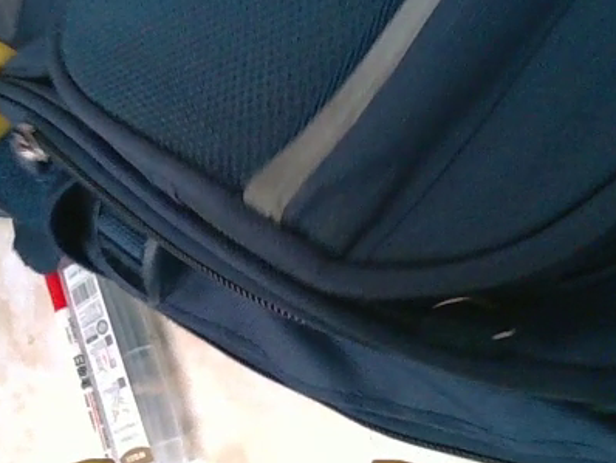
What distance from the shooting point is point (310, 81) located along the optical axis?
12.9 centimetres

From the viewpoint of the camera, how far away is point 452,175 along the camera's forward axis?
135 mm

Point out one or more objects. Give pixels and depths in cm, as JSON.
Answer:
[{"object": "red-capped white marker", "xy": [81, 361], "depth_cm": 30.5}]

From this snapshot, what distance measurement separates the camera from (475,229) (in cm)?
13.5

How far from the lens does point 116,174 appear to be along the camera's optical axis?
0.139 meters

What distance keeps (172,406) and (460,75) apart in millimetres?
216

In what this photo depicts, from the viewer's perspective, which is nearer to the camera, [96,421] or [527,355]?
[527,355]

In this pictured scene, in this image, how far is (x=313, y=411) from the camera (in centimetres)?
25.5

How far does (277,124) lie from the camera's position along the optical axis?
0.425ft

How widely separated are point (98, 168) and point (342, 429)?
0.155m

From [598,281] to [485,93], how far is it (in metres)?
0.053

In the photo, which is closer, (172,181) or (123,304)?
(172,181)

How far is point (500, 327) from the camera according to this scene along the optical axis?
14.5 centimetres

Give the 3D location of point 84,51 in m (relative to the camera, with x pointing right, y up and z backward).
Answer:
(-0.054, 0.044, -0.144)

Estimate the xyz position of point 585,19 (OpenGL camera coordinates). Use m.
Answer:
(0.057, 0.043, -0.133)

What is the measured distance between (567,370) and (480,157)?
2.03 inches

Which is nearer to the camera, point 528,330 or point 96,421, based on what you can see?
point 528,330

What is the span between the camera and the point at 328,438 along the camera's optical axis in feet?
0.824
